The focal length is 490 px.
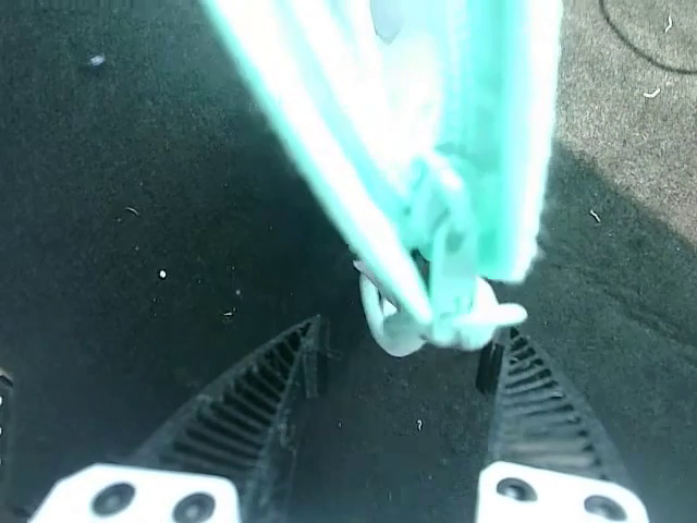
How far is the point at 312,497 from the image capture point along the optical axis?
0.25m

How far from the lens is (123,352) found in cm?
24.6

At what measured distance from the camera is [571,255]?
0.26 m

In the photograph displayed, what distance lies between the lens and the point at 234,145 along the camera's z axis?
0.803ft

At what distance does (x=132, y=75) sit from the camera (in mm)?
242

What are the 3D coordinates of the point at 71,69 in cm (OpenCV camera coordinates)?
(-13.2, -8.9, 24.1)

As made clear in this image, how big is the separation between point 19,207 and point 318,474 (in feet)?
0.65

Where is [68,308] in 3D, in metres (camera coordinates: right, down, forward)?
(-0.136, 0.027, 0.245)

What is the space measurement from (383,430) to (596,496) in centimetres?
18.5

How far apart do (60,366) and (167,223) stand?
8.8 centimetres

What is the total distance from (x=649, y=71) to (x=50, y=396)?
1.138 ft

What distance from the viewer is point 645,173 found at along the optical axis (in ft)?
0.84

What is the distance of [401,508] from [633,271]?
0.550 ft

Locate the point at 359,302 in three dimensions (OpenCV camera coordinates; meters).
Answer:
(0.008, 0.025, 0.252)

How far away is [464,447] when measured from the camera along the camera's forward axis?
251 mm

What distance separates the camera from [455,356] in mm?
253

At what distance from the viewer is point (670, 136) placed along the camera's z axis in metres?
0.26

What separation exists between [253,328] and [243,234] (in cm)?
4.7
